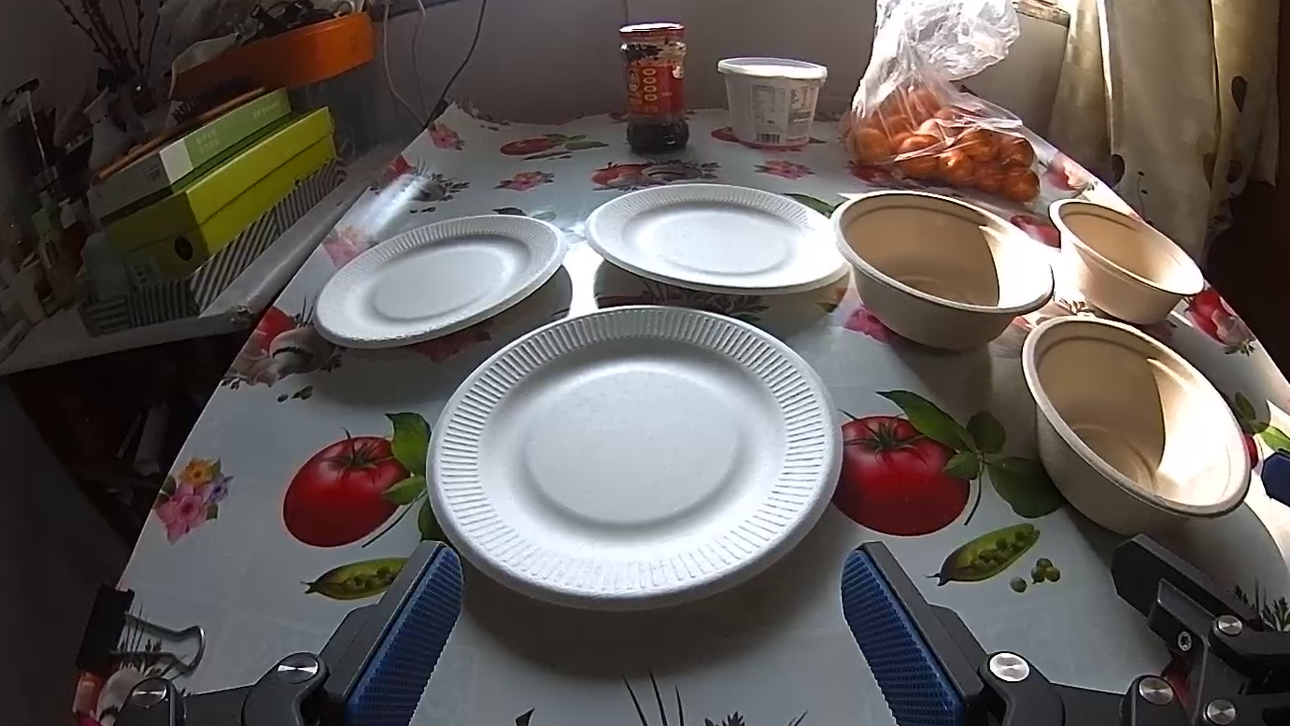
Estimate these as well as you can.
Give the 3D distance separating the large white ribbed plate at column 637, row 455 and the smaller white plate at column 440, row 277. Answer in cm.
22.0 cm
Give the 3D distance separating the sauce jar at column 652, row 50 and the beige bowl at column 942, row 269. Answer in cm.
35.4 cm
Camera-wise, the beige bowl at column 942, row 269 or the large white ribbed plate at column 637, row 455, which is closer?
the large white ribbed plate
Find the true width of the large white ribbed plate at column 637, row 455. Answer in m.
0.172 m
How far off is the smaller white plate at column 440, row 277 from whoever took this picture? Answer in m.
0.376 m
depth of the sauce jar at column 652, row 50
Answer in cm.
48.7 cm
